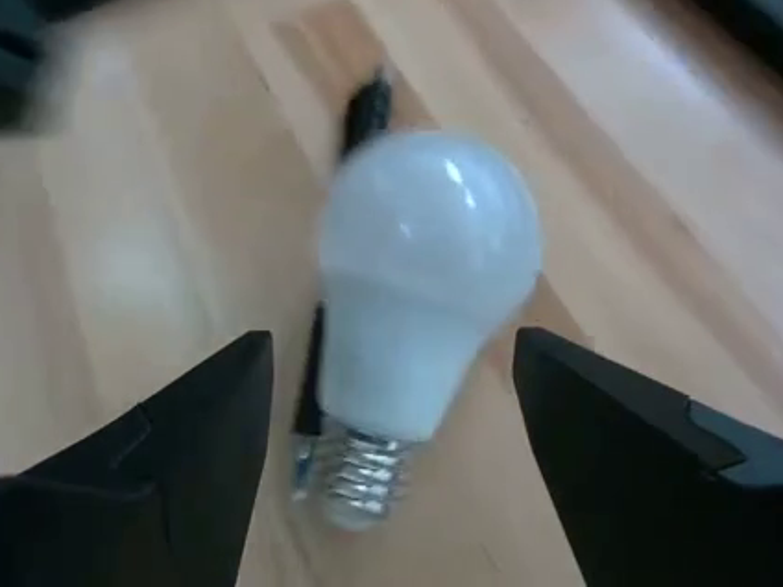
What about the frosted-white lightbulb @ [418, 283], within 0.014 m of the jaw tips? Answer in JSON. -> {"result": false}
